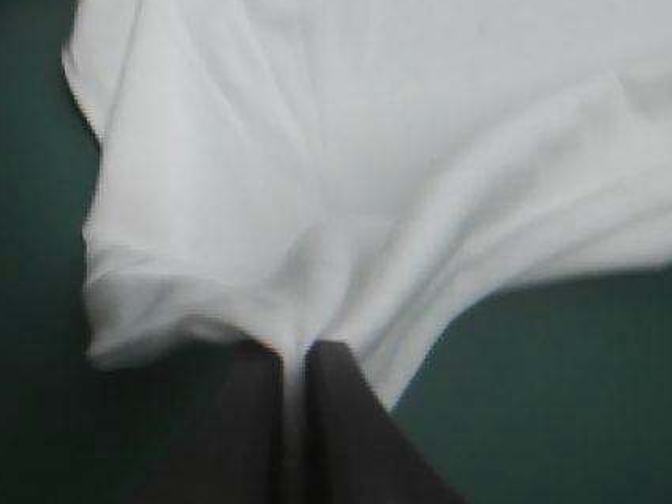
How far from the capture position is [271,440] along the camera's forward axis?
3.67 inches

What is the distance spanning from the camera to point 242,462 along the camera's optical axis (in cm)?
8.4

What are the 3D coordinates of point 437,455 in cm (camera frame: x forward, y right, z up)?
(25.1, 3.1, -6.3)

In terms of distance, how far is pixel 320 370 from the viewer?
0.344 feet

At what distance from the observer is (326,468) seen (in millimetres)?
86

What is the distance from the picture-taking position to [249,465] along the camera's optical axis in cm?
8.3

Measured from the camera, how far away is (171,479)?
8.1cm

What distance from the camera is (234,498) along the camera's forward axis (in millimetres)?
77

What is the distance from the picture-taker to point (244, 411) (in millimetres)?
94

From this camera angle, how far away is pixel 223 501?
0.077 meters
